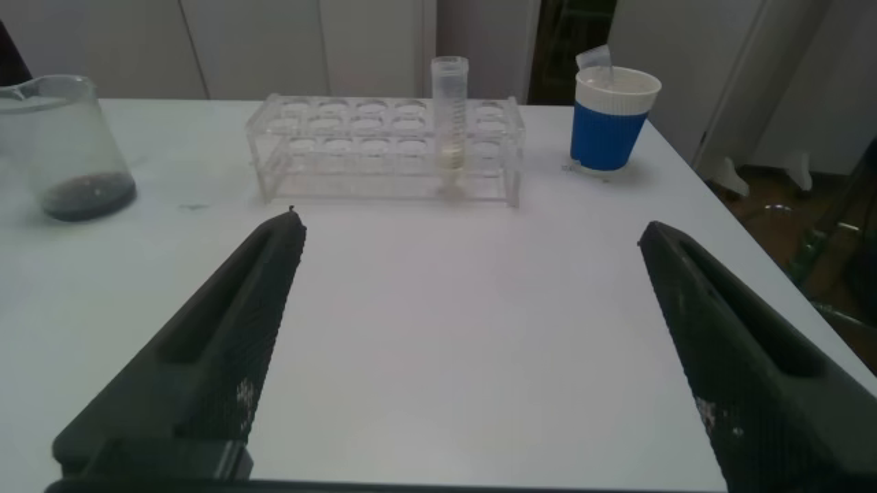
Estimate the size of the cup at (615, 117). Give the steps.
Physical size ≈ 10.1 cm
Opposite edges: (610, 171), (620, 68)
Size in the image = sqrt((620 - 610)^2 + (171 - 68)^2) = 103 px
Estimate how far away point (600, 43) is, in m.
2.471
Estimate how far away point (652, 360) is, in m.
0.282
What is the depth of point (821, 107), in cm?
165.0
